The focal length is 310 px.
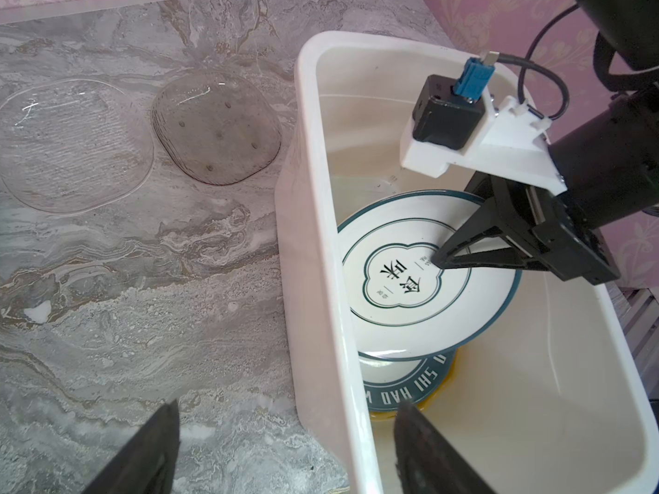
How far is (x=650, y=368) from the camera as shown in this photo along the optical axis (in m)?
0.555

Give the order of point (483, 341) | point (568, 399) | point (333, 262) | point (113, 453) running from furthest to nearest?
point (483, 341) → point (568, 399) → point (113, 453) → point (333, 262)

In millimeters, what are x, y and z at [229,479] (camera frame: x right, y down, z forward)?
(-94, 203, 284)

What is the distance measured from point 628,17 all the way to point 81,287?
41.6 cm

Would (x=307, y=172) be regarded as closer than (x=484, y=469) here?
Yes

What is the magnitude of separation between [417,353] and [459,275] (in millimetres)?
82

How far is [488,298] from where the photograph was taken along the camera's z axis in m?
0.300

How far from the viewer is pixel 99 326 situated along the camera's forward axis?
27.1 centimetres

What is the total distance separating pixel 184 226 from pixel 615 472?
15.51 inches

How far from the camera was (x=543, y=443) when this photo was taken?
0.279 meters

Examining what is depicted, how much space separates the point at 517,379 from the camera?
31.9cm

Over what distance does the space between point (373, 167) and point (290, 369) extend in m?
0.261

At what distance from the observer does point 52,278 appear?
0.265 metres

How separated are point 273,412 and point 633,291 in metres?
0.670

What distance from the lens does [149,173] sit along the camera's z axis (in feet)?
1.072

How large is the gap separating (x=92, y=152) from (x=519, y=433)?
0.489 m

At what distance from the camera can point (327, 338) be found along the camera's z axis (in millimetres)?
180

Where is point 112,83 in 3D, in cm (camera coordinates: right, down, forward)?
(-26.0, -18.4, 33.8)

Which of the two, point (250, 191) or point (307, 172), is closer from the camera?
point (307, 172)

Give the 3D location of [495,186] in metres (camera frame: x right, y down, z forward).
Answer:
(0.113, -0.040, 0.234)

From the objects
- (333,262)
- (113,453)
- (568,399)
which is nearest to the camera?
(333,262)

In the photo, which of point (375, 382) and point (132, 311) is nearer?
point (132, 311)

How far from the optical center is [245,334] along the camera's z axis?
0.324 metres
